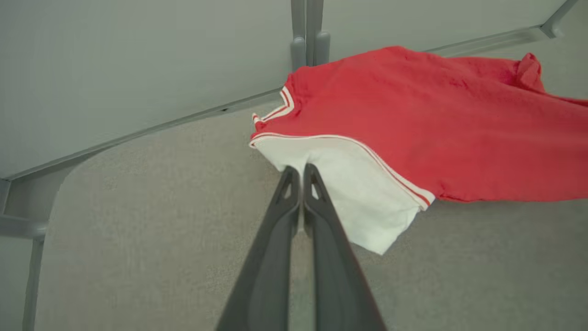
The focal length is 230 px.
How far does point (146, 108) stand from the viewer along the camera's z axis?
61.4cm

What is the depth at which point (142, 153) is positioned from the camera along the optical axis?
12.22 inches

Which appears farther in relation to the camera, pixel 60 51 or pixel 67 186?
pixel 60 51

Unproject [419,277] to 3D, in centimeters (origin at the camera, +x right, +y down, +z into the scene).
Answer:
(13.0, 12.3, 22.8)

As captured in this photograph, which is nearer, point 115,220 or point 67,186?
point 115,220

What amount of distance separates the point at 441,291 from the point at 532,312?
0.322 ft

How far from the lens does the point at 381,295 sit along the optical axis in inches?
8.74

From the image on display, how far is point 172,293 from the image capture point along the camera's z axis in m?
0.232

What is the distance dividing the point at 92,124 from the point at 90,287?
54.9cm

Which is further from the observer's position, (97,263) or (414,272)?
(97,263)

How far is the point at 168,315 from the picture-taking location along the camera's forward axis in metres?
0.224

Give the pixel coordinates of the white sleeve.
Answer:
[349,193]

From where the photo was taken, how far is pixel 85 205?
282mm

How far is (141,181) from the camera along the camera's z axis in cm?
28.9

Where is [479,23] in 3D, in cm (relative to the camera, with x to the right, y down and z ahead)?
(57.2, -41.5, 66.0)

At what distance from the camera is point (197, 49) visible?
1.678 ft

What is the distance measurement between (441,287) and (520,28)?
0.988 meters

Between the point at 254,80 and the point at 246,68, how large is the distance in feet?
0.151
